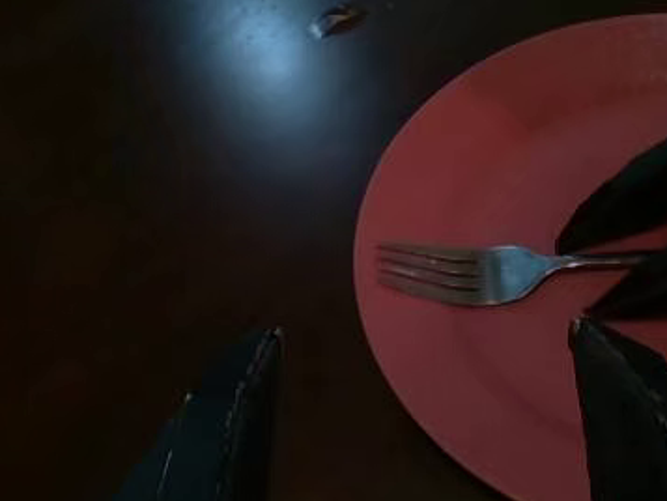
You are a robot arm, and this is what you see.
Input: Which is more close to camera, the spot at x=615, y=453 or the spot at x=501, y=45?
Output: the spot at x=615, y=453
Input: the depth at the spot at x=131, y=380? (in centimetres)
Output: 28.4 centimeters
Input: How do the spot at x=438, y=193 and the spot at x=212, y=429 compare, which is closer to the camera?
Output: the spot at x=212, y=429
